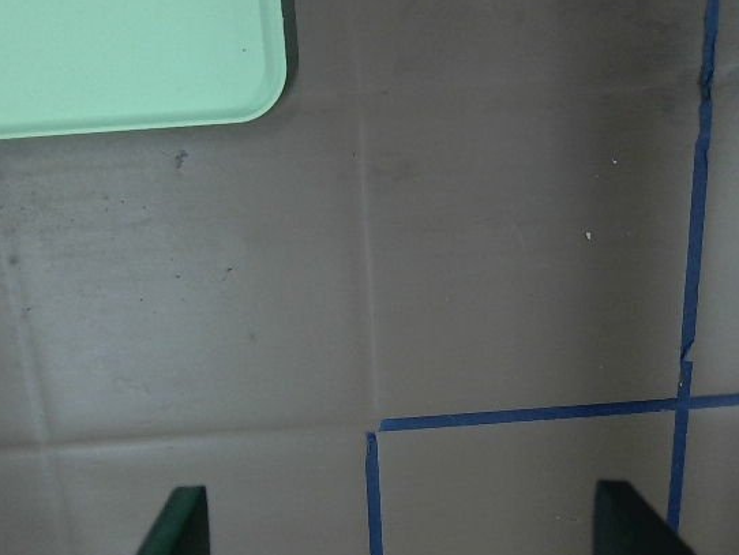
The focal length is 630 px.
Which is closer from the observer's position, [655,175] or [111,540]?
[655,175]

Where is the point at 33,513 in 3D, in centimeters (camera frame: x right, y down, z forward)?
(-25.5, 17.9, 47.3)

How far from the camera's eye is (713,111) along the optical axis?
16.73 inches

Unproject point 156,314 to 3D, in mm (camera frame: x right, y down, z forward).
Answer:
(-149, 26, 439)

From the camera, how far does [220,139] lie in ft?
1.350

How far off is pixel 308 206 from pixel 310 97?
7.1 centimetres

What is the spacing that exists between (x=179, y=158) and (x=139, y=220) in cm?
5.0

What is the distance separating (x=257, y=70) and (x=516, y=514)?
1.249ft

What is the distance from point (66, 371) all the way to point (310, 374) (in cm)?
17.4

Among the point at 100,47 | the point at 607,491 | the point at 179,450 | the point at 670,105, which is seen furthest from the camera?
the point at 179,450

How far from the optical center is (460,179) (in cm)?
42.8

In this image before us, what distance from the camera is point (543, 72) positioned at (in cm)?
41.3

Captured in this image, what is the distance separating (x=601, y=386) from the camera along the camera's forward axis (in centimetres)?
47.4

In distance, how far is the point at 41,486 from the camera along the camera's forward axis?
467 millimetres

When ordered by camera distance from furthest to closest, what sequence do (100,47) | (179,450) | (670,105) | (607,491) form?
1. (179,450)
2. (670,105)
3. (100,47)
4. (607,491)

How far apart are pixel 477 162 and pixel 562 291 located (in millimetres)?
111

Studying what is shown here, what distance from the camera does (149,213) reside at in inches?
16.57

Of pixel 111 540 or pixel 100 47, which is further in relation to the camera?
pixel 111 540

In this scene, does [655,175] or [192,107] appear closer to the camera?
[192,107]

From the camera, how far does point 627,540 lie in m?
0.129

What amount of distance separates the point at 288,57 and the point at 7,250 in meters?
0.229

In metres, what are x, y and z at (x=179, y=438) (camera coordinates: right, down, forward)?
(-0.140, 0.119, 0.464)

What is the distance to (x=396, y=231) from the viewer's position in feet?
1.425
